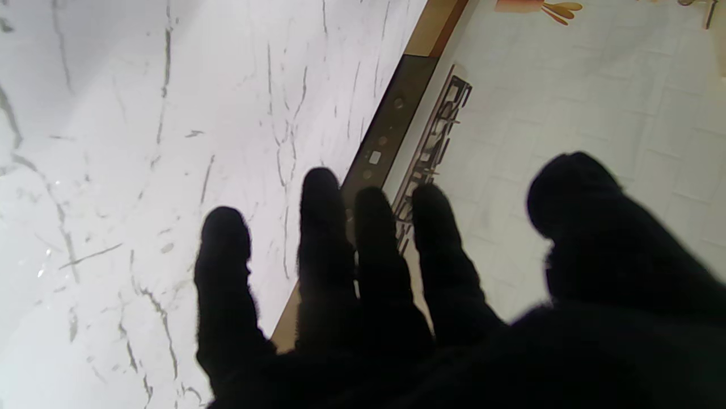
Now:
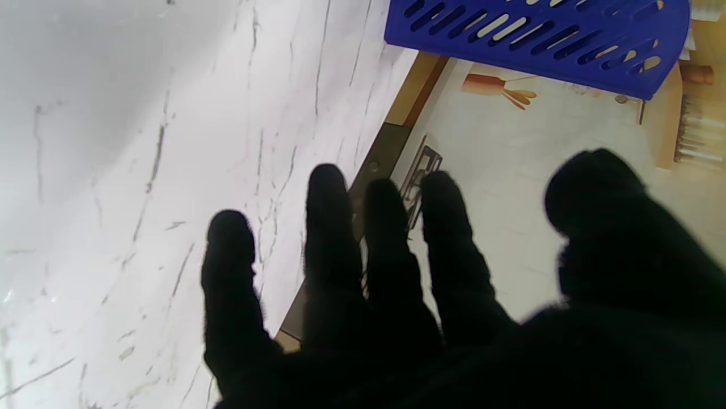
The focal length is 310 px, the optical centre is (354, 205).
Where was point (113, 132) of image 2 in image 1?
[123, 32]
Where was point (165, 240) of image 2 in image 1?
[187, 147]
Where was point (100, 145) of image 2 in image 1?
[113, 44]
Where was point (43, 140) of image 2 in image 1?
[62, 33]
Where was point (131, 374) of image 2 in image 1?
[175, 267]
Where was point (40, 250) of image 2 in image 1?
[77, 139]
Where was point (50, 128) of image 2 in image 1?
[66, 22]
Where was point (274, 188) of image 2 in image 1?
[288, 109]
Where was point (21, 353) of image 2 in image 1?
[77, 229]
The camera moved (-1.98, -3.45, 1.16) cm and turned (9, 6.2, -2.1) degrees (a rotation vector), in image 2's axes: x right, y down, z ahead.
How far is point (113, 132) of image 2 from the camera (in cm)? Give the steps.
Same point in image 1: (123, 32)
Lens distortion: small
Without the rotation = (123, 32) rotated by (-9, -6.2, 2.1) degrees = (93, 71)
Parallax in y = 71 - 132 = -61 px
Pixels from centre = 71 - 205 = -134 px
Depth = (focal length × move down - pixels from centre × move ahead) / parallax = (310 × (-3.45) - (-134) × 1.16) / (-61) = (-1069.5 - (-155.44)) / (-61) = -914.06 / (-61) = 15.0 cm
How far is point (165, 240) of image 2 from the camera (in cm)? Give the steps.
Same point in image 1: (187, 147)
Lens distortion: small
Without the rotation = (187, 147) rotated by (-9, -6.2, 2.1) degrees = (146, 187)
Parallax in y = 187 - 240 = -53 px
Pixels from centre = 187 - 205 = -18 px
Depth = (focal length × move down - pixels from centre × move ahead) / parallax = (310 × (-3.45) - (-18) × 1.16) / (-53) = (-1069.5 - (-20.88)) / (-53) = -1048.62 / (-53) = 19.8 cm
